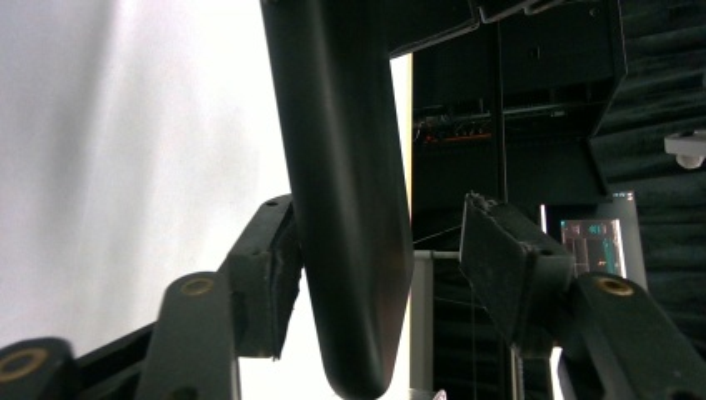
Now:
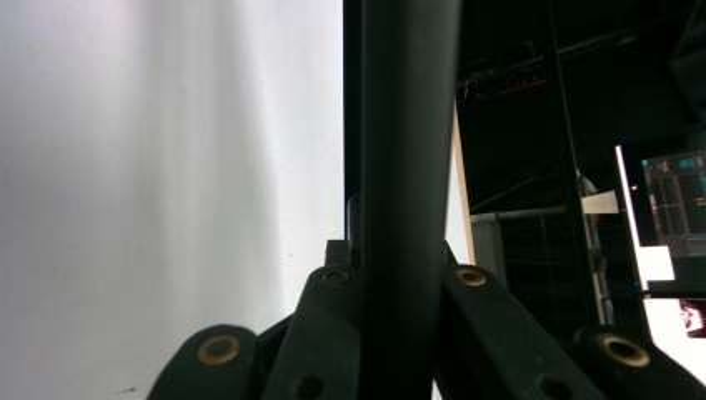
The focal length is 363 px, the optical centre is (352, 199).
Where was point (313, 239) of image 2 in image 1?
hidden
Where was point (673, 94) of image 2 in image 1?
[590, 167]
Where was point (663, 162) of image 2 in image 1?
[577, 225]
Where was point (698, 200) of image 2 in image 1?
[601, 264]
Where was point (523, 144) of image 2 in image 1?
[463, 189]
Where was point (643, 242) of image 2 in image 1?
hidden
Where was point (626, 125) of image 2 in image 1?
[551, 188]
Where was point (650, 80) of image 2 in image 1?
[573, 152]
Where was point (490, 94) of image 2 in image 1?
[439, 138]
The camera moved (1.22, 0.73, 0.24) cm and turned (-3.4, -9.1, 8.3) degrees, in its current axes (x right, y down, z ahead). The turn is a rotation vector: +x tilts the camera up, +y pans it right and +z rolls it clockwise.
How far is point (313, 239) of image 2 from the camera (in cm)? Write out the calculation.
Match in image 1: hidden, so can't triangulate
Estimated depth ≈ 21.0 cm
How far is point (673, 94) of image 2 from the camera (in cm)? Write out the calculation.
Match in image 1: (590, 167)
Lens distortion: small
Corrected for the turn = (590, 167) rotated by (3.4, 9.1, -8.3) degrees = (676, 96)
Shift in x = 676 - 673 = 3 px, too small to triangulate
Estimated depth ≈ 140.7 cm
